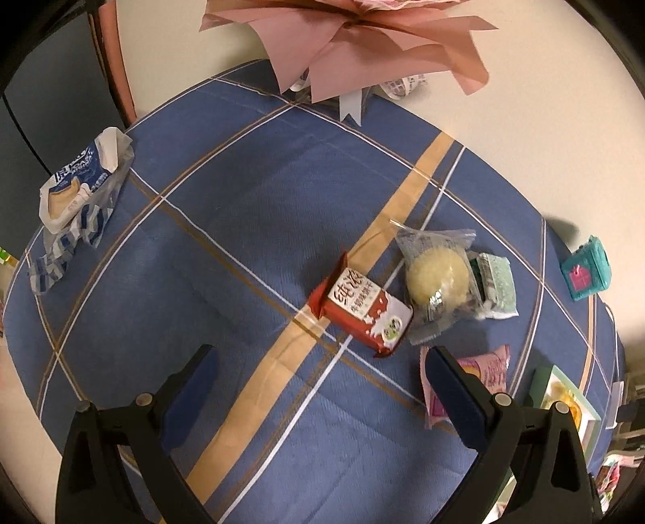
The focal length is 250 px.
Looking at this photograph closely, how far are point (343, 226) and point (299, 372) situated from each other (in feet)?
0.437

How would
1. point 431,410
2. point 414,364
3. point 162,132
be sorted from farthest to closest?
point 162,132 > point 414,364 > point 431,410

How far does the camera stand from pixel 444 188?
26.7cm

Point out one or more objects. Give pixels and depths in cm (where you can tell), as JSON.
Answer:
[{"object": "clear-wrapped yellow cake", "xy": [437, 278]}, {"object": "pink packet", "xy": [490, 373], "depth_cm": 15.9}, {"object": "teal toy house", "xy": [587, 268]}, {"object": "green-white packet", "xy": [498, 286], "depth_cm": 19.9}, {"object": "pink paper bouquet", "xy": [363, 44]}, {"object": "red biscuit pack", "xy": [363, 312], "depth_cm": 17.5}]

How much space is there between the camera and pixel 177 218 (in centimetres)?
20.7

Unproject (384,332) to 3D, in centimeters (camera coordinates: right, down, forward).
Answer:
(4.6, 4.0, 17.1)

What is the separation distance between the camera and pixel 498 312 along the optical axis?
0.661 feet

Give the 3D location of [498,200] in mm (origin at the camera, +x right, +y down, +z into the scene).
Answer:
(258, -113, 282)

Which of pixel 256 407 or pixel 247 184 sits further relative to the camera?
pixel 247 184

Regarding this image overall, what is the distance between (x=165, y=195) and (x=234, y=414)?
0.726 ft

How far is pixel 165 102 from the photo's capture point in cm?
27.7

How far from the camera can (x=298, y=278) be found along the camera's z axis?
202 millimetres

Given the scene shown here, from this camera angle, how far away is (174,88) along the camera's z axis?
0.458 meters

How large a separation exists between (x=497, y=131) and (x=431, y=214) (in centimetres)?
22.0

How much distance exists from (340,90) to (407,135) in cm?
16.0

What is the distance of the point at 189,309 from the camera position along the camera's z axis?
18.0 cm

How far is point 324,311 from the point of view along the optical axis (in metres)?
0.177

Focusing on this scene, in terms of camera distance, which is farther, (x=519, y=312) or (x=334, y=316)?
(x=519, y=312)
